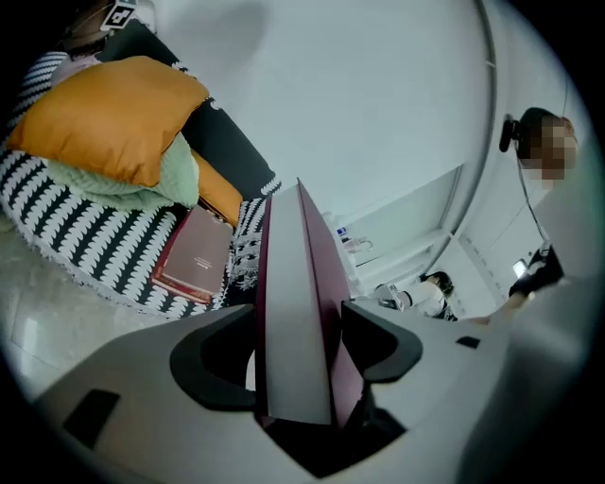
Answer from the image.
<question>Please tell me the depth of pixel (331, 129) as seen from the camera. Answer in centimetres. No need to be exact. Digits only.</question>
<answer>63</answer>
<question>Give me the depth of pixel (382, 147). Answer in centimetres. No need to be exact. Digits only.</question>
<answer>74</answer>
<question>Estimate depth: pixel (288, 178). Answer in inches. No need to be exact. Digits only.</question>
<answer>32</answer>
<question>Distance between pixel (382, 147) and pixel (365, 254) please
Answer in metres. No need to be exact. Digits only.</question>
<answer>1.69</answer>
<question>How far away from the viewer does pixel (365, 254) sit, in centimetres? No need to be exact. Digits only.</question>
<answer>212</answer>
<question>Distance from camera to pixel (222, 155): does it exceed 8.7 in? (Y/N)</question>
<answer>Y</answer>
